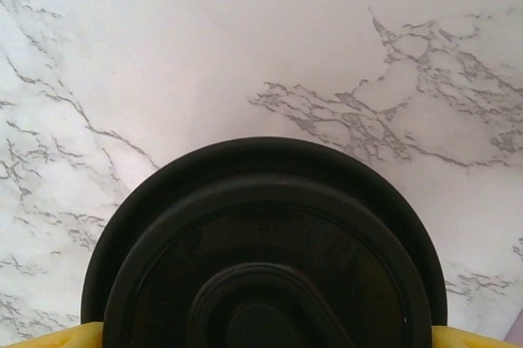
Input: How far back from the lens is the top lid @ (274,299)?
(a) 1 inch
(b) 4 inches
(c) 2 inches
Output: b
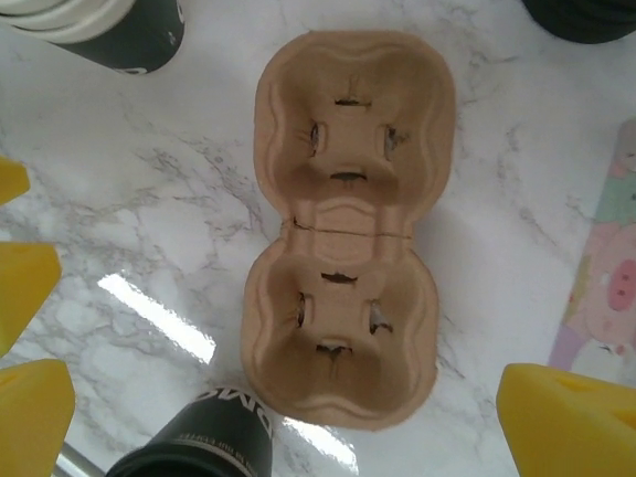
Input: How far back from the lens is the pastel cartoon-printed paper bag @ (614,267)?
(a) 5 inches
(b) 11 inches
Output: b
